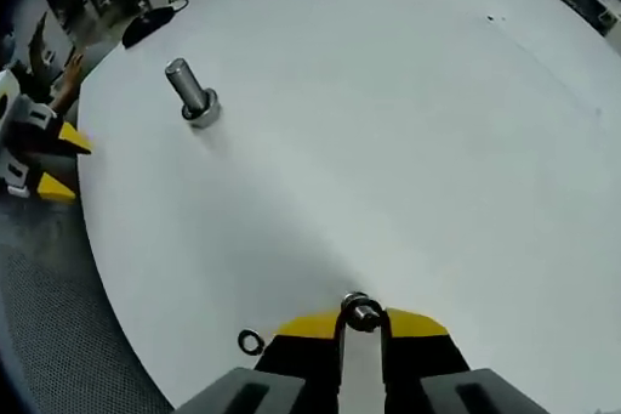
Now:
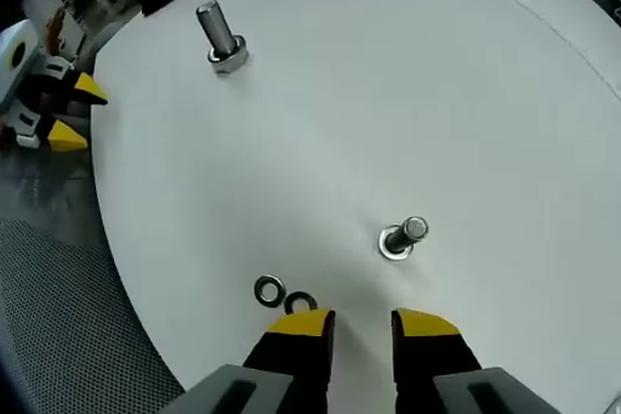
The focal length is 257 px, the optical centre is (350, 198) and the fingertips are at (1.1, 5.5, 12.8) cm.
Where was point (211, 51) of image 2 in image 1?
[185, 107]
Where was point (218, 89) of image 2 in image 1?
[194, 142]
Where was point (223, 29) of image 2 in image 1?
[193, 87]
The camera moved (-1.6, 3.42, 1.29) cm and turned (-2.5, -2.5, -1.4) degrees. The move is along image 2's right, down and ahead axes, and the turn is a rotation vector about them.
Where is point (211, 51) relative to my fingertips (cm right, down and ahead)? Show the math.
Same point in image 1: (185, 107)
Lens distortion: too large to triangulate
Depth by eye ≈ 17.7 cm
Right of the camera ≈ -12.4 cm
Down from the camera ≈ -13.2 cm
Offset = (right, down, depth) - fingertips = (-12.4, -13.2, 17.7) - (1.1, 5.5, 12.8) = (-13.5, -18.7, 4.9) cm
Is that point where the fingertips would close? no
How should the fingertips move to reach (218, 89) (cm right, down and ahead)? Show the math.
Same point in image 1: (194, 142)
Lens distortion: too large to triangulate
Depth by eye ≈ 18.4 cm
Right of the camera ≈ -11.3 cm
Down from the camera ≈ -9.4 cm
Offset = (right, down, depth) - fingertips = (-11.3, -9.4, 18.4) - (1.1, 5.5, 12.8) = (-12.4, -14.9, 5.6) cm
Is that point where the fingertips would close? no
